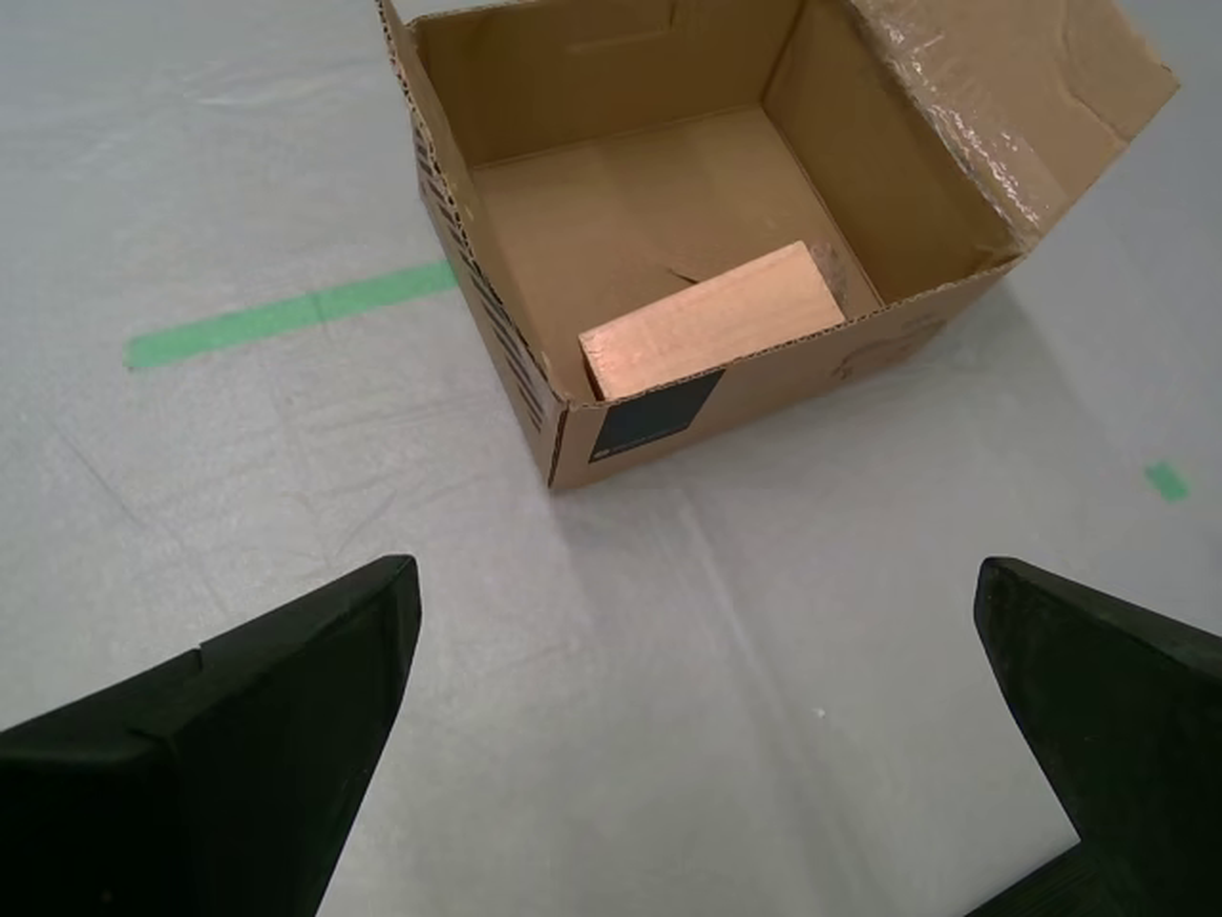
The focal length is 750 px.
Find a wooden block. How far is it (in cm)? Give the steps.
Location: (774, 300)
Opposite edges: (591, 377), (824, 280)
Size in pixels = √((824 − 591)² + (377 − 280)²) = 252 px
Real size ≈ 12.2 cm
Depth = focal length × real size / size in pixels = 750 × 12.2 / 252 = 36.3 cm
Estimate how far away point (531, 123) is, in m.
0.39
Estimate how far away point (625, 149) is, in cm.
42.8
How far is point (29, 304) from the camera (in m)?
0.35
